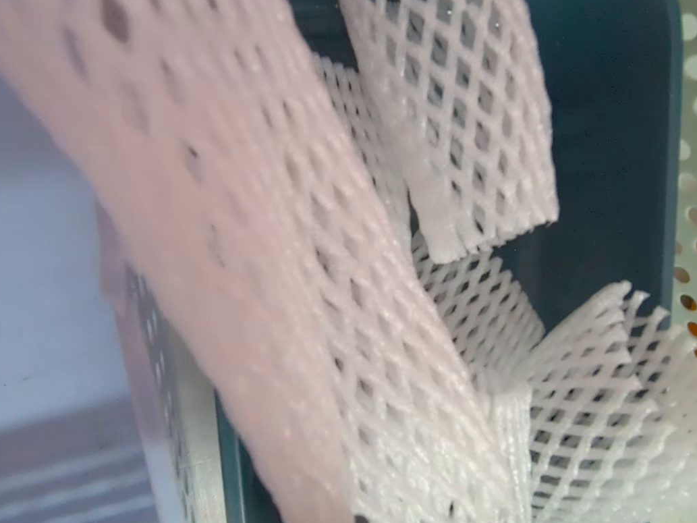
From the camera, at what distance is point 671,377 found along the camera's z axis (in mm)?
149

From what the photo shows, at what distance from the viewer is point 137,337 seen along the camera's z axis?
10.3cm

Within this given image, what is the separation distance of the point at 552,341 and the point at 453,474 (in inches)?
2.87

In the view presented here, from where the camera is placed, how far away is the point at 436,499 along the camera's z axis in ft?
0.386

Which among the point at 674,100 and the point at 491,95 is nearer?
the point at 491,95

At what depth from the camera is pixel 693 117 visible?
0.634 ft

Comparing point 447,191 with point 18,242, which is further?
point 18,242

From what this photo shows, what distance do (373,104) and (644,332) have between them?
0.115 meters

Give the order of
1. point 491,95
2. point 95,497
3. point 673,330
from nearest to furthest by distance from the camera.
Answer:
point 491,95
point 673,330
point 95,497

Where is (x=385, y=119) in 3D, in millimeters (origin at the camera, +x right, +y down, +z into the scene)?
(11, -40, 140)

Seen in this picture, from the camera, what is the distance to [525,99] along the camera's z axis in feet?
0.447

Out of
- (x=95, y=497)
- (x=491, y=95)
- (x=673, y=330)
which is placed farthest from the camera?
(x=95, y=497)

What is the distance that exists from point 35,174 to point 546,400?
20.0cm

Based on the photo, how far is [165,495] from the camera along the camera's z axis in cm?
10.9

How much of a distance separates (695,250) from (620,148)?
0.242 ft

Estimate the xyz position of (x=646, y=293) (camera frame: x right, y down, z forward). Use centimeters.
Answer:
(10.3, 1.1, 16.2)

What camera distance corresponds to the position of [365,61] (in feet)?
0.453

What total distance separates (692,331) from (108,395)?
0.928ft

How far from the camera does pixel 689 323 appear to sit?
240 mm

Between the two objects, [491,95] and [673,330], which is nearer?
[491,95]

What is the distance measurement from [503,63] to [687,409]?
4.55 inches

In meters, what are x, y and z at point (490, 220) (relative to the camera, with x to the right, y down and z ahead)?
(0.042, -0.011, 0.139)

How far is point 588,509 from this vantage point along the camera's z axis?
6.27 inches
